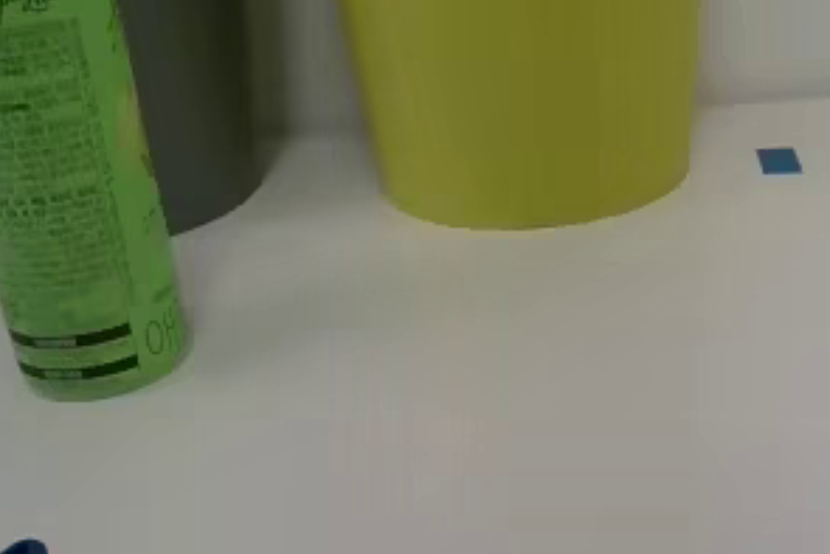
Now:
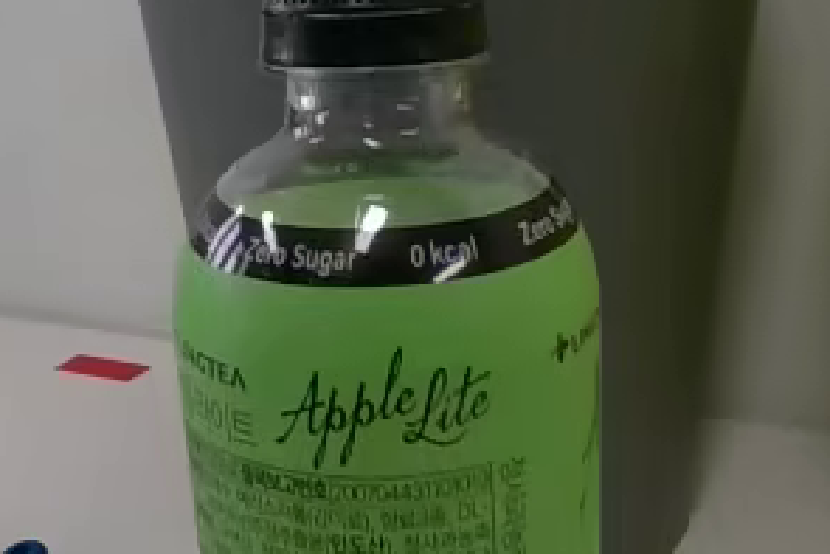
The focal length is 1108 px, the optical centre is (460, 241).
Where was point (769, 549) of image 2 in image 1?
[305, 187]
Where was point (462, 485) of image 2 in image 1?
[52, 29]
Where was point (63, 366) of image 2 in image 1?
out of view
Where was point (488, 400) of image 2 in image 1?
out of view
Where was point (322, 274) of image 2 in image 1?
out of view
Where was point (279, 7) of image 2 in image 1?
out of view
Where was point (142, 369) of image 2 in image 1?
out of view
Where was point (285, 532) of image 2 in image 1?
out of view
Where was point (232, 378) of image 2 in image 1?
out of view
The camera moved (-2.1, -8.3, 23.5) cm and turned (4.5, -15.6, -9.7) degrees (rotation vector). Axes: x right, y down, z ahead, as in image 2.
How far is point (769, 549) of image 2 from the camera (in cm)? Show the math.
In image 1: (305, 187)
Lens distortion: small
With the camera's turn undone = (305, 187) rotated by (-4.5, 15.6, 9.7) degrees = (611, 275)
Parallax in y = 275 - 549 = -274 px
Pixels from centre = 275 - 241 = 34 px
Depth = (focal length × move down - pixels from centre × move ahead) / parallax = (1108 × (-8.3) - 34 × 23.5) / (-274) = (-9196.4 - 799) / (-274) = -9995.4 / (-274) = 36.5 cm
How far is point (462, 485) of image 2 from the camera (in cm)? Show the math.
In image 1: (52, 29)
Lens distortion: small
With the camera's turn undone = (52, 29) rotated by (-4.5, 15.6, 9.7) degrees = (403, 91)
Parallax in y = 91 - 485 = -394 px
Pixels from centre = 91 - 241 = -150 px
Depth = (focal length × move down - pixels from centre × move ahead) / parallax = (1108 × (-8.3) - (-150) × 23.5) / (-394) = (-9196.4 - (-3525)) / (-394) = -5671.4 / (-394) = 14.4 cm
